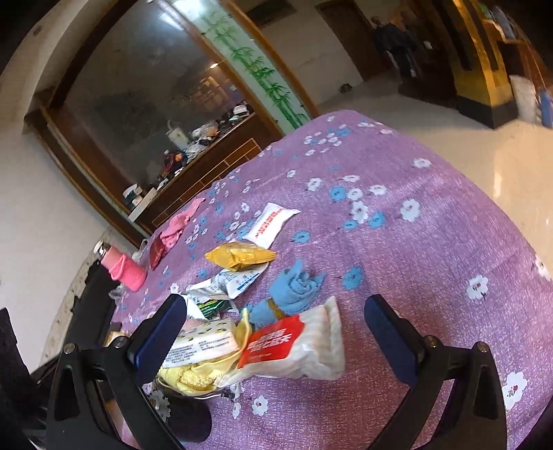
distance camera to the spot at x=221, y=149:
1122 mm
depth at the yellow pouch at x=242, y=256:
253 mm
est. distance the white sachet at x=273, y=221 to the red booklet at x=157, y=251:
430 mm
straight-line distance the rolled blue towel at x=293, y=290 to the purple flowered tablecloth at x=432, y=263:
125 mm
point-to-point distance the tissue pack at x=204, y=339–the pink knit-covered bottle at x=124, y=270:
519 mm
the rolled blue towel at x=293, y=290 camera depth:
183 mm
depth offset the pink cloth at x=179, y=221 relative to the tissue pack at x=204, y=339:
441 mm
